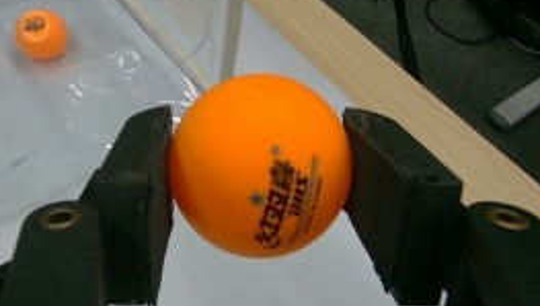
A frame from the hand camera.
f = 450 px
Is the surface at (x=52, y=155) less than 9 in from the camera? no
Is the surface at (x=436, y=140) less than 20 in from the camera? yes
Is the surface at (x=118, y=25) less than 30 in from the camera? yes
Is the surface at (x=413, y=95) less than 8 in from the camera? no
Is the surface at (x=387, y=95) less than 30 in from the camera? yes
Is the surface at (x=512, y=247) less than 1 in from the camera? no
